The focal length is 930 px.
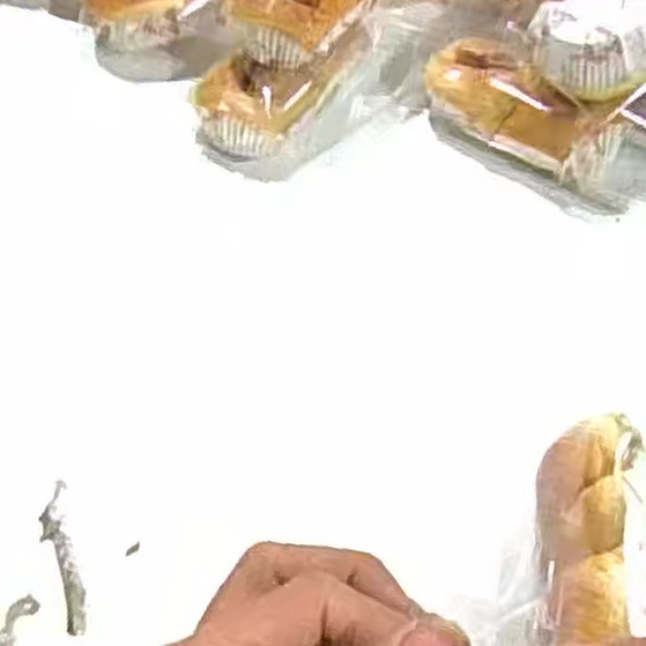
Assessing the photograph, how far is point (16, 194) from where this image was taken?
24.45 inches

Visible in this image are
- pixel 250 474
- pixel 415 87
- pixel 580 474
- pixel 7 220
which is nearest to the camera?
pixel 580 474

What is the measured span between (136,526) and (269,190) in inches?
9.93

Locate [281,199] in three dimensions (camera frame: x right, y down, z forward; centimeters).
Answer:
(-2.8, -8.3, 62.2)

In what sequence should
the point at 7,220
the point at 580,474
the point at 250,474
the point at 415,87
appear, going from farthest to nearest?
the point at 415,87, the point at 7,220, the point at 250,474, the point at 580,474

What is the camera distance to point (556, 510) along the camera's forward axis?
45.2cm

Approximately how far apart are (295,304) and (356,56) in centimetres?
20.1

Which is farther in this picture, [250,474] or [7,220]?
[7,220]

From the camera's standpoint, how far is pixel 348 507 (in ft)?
1.652

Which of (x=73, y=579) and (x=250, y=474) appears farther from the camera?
(x=250, y=474)

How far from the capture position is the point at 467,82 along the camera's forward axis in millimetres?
629

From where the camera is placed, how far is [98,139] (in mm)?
649

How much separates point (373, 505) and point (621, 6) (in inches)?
13.77

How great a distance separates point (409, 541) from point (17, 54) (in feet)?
1.520

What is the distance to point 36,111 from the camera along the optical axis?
2.179ft

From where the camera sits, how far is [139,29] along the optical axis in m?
0.663

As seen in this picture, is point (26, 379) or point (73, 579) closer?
point (73, 579)

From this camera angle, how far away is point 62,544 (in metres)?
0.469

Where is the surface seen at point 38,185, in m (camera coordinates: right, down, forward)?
(-0.192, -0.093, 0.625)

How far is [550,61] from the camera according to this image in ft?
1.964

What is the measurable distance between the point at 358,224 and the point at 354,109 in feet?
0.319

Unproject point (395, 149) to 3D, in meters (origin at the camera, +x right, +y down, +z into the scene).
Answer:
(0.051, -0.120, 0.649)

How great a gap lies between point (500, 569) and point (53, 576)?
22.8 cm
